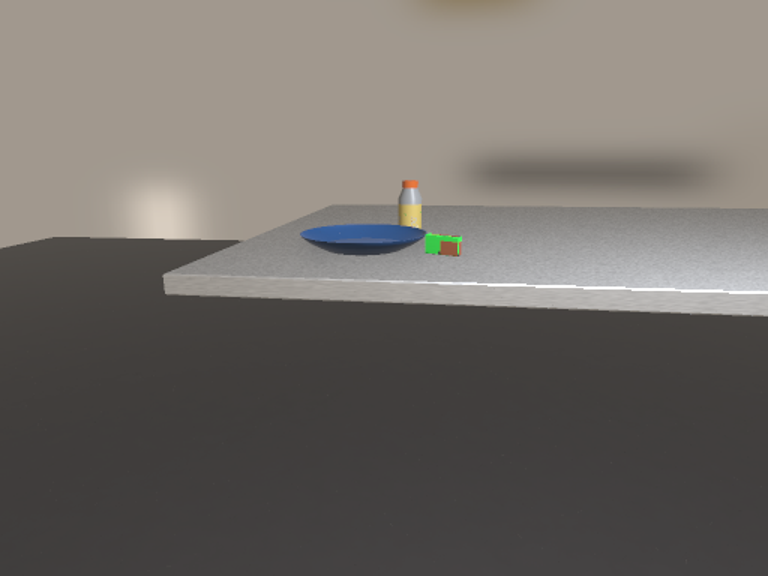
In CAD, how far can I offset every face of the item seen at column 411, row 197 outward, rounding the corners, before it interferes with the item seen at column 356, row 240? 2.0 cm
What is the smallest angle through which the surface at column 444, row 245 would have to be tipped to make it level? 89 degrees
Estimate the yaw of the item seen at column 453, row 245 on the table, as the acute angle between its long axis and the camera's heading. 57 degrees
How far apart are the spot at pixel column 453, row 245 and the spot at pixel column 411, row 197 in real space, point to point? 19.7 cm
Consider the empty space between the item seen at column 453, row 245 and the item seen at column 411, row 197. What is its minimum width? 14.1 cm
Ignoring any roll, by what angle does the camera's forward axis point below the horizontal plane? 15 degrees
